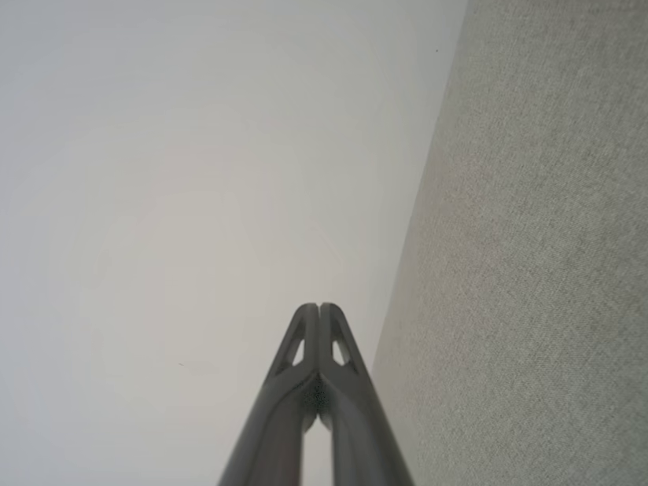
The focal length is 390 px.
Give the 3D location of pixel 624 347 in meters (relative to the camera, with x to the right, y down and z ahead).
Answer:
(0.111, 0.039, 0.143)

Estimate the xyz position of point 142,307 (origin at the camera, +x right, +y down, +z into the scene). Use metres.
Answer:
(-0.283, 0.101, 0.599)

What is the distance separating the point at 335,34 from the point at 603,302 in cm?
45.6

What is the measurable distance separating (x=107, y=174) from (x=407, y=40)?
43.6 cm

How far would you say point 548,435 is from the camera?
0.176 m

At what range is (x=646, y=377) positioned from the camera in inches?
5.29

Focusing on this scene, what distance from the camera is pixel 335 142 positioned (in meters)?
0.545

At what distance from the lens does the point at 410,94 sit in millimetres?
534

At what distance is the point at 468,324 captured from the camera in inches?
9.93

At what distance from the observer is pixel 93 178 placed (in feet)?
1.696

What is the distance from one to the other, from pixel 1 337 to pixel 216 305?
0.344m

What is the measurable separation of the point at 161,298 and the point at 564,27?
1.909 feet

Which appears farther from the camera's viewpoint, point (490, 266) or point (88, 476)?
point (88, 476)

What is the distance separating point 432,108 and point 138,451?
30.98 inches

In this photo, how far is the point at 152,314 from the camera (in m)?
0.605

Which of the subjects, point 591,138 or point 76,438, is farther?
point 76,438

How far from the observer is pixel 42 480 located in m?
0.711

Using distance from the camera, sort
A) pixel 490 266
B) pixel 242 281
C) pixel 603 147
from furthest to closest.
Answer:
pixel 242 281, pixel 490 266, pixel 603 147

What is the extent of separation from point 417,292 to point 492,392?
134mm

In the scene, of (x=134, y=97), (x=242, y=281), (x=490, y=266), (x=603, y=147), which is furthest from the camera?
(x=242, y=281)

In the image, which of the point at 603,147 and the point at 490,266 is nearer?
the point at 603,147

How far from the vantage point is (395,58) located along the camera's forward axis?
1.680ft

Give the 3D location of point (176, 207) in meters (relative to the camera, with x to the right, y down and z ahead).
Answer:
(-0.208, -0.051, 0.544)
